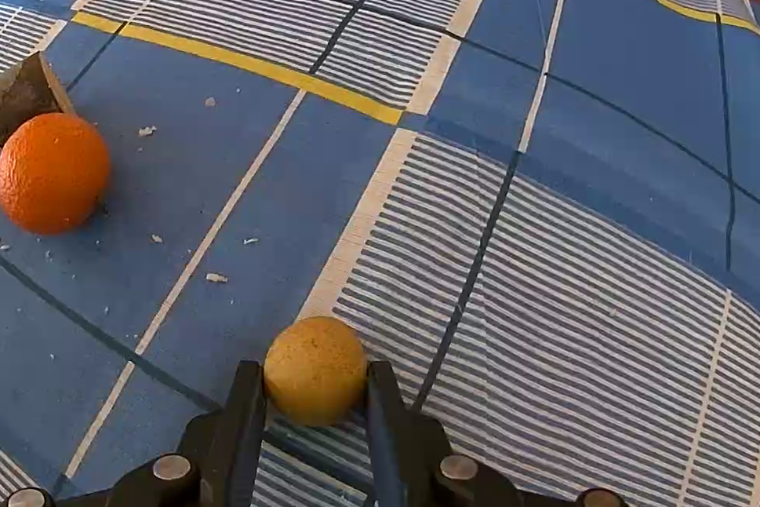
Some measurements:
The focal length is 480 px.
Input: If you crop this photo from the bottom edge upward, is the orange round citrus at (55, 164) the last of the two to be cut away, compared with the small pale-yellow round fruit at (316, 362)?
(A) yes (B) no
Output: (A)
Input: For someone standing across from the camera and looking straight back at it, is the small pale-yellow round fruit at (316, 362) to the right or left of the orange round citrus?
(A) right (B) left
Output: (B)
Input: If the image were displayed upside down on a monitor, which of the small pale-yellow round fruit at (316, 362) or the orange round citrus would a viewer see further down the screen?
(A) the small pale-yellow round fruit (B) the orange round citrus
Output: (B)
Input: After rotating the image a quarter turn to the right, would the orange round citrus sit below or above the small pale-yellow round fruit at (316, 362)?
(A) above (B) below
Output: (A)
